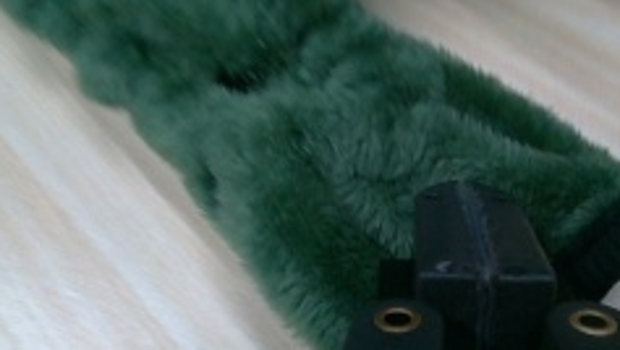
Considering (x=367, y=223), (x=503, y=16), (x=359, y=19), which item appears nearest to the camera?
(x=367, y=223)

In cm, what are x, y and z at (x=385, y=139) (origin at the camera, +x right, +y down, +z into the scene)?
(1.4, -0.7, 10.5)

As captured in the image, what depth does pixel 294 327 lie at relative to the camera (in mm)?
94

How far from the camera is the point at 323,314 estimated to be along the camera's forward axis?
0.09 metres

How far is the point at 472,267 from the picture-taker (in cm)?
7.3

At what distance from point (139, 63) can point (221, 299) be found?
53 mm

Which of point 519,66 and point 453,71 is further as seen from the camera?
point 519,66

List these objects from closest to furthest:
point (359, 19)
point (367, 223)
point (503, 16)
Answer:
1. point (367, 223)
2. point (359, 19)
3. point (503, 16)

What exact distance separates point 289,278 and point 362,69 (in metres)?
0.05

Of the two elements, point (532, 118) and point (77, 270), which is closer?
point (532, 118)

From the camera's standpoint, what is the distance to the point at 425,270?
0.07m

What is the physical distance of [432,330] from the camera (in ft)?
0.22

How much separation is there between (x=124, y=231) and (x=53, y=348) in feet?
0.09

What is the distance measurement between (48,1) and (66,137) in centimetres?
3.2

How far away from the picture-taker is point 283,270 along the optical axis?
94mm

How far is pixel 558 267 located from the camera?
87 mm

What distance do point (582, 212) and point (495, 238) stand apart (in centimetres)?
2.1

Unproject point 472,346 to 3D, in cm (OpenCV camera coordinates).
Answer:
(2.2, 2.3, 7.4)

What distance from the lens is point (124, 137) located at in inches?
5.84

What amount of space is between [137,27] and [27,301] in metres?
0.06

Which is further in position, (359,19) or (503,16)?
(503,16)

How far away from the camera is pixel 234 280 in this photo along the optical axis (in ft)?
0.42

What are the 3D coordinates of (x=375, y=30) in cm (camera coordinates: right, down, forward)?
(1.4, -3.1, 12.3)
